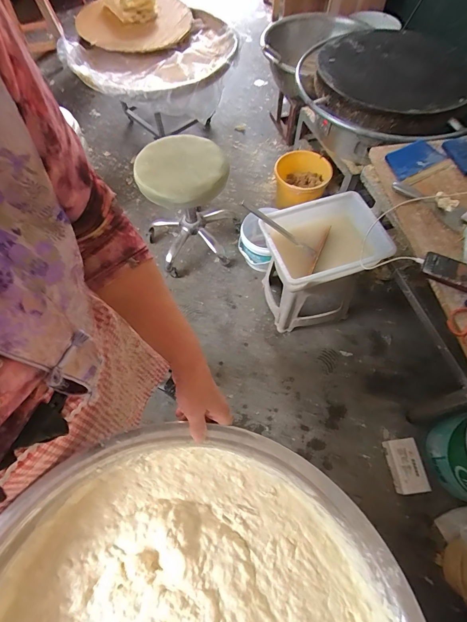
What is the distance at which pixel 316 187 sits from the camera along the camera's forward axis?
4.212 ft

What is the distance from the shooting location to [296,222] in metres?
1.016

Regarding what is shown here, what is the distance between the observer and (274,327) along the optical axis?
1.291 metres

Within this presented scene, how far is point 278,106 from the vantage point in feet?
6.369

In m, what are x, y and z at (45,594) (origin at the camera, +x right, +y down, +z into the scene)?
(-0.250, 0.378, 0.423)

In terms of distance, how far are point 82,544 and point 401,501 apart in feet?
3.160

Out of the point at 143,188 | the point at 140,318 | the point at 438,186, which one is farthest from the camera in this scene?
the point at 143,188

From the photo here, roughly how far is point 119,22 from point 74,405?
2.280 m

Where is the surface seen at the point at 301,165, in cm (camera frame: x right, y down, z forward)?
(29.6, -63.5, 138.1)

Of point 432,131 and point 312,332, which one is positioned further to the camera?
point 312,332

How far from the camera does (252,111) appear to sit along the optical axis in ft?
6.688

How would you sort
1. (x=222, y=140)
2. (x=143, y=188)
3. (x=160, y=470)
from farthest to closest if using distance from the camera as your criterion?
(x=222, y=140) > (x=143, y=188) > (x=160, y=470)

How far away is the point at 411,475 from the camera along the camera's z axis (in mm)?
976

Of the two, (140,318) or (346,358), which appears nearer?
(140,318)

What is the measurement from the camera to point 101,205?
1.080 ft

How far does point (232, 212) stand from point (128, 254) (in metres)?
1.223

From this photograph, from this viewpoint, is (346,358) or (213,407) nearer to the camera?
(213,407)

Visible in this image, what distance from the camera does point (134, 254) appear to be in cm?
37.2

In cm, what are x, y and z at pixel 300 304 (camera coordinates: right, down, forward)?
(23.5, -2.5, 111.8)

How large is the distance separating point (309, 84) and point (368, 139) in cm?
58.2

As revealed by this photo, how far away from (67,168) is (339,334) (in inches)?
45.34

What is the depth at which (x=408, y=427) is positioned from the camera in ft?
3.535

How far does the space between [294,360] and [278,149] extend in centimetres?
121.4
